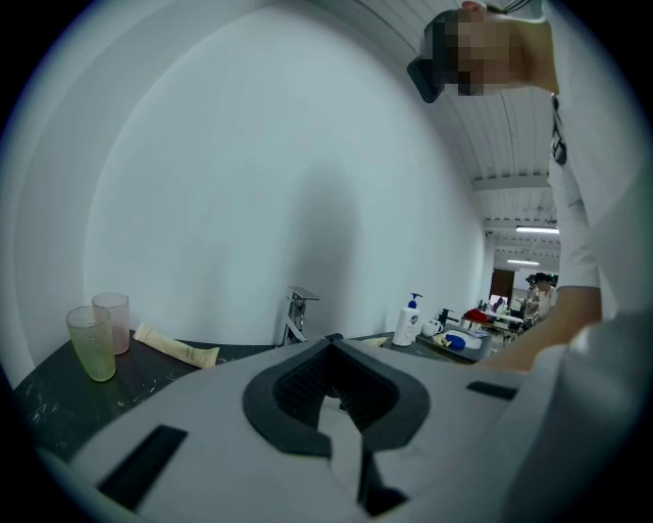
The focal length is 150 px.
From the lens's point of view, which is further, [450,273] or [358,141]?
[450,273]

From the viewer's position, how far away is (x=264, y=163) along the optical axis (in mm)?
339

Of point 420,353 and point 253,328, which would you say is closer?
point 253,328

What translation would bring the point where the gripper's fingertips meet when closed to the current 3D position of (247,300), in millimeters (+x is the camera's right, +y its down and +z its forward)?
(-207, 44, 241)

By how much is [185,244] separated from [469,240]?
90.29 inches

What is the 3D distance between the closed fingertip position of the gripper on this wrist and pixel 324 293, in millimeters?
364

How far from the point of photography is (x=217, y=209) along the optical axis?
29.8cm

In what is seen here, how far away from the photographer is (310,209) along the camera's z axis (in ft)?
1.376

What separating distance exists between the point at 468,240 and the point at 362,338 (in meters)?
1.771

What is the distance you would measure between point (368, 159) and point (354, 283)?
47.2 centimetres

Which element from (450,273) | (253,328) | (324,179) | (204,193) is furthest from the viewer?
(450,273)

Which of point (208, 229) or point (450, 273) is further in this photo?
point (450, 273)

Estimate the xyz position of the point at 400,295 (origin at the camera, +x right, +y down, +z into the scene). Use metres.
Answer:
(0.351, 0.164, 0.694)

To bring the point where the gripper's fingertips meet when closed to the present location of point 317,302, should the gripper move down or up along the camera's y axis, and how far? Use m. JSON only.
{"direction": "down", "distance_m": 0.072}

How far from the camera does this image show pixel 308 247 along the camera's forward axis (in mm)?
427

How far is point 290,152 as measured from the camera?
1.208 ft

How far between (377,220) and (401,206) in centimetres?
19.0

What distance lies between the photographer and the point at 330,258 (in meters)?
0.468

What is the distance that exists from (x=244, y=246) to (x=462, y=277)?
1919 mm

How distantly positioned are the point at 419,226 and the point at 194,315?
975 millimetres

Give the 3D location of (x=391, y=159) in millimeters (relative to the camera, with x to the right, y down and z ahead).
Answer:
(284, -457, 588)

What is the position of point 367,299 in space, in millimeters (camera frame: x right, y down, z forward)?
(155, 147, 576)

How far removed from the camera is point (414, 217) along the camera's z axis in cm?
70.6

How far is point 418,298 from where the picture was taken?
2.655 feet

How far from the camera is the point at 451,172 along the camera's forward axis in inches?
40.55

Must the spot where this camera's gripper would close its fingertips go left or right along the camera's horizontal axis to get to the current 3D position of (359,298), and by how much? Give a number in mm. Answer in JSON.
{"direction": "right", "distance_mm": 109}

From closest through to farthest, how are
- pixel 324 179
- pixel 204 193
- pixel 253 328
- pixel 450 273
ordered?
pixel 204 193
pixel 253 328
pixel 324 179
pixel 450 273
